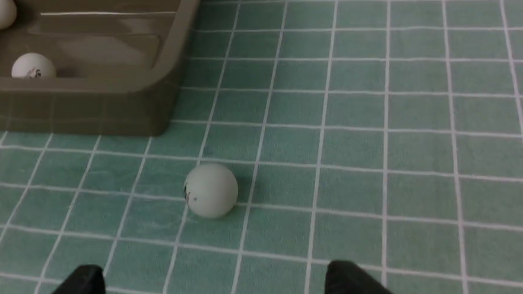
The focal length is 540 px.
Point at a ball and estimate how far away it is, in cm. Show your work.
Location: (211, 187)
Edges: (211, 163), (211, 218)
Size in pixels = 218 − 163 = 55 px
True size ≈ 3.9 cm
Depth = focal length × true size / size in pixels = 540 × 3.9 / 55 = 38.3 cm
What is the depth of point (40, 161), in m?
0.47
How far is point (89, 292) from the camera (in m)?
0.10
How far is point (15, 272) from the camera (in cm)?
40.5
